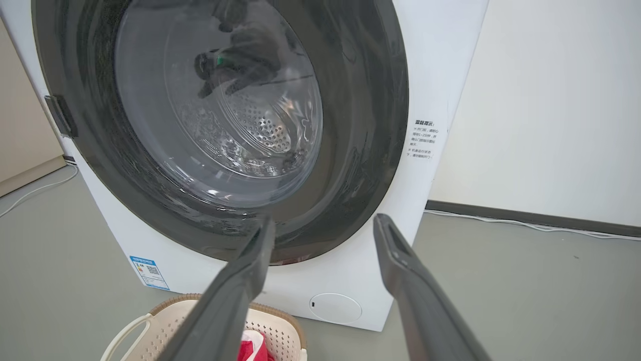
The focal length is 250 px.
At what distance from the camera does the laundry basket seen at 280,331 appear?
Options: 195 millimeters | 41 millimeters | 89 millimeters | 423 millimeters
423 millimeters
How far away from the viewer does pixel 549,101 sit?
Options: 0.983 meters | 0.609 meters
0.609 meters
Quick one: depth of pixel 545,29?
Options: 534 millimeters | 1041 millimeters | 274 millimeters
534 millimeters
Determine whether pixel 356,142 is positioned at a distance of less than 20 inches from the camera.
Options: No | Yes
Yes
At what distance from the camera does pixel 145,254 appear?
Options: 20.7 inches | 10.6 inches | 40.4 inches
20.7 inches
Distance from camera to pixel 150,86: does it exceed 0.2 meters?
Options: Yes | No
Yes
